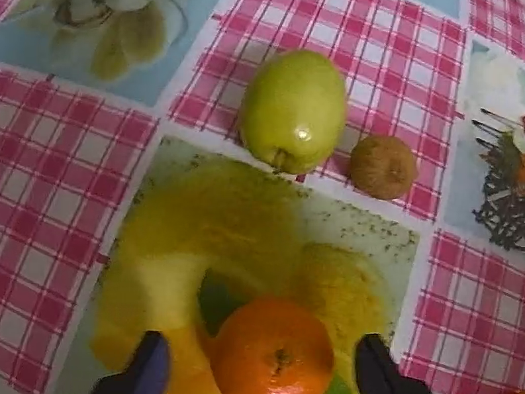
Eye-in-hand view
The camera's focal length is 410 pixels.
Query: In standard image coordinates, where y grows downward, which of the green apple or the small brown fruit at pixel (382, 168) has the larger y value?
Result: the small brown fruit
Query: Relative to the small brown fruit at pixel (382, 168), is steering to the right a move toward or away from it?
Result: toward
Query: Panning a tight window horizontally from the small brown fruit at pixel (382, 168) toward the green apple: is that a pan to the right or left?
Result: left
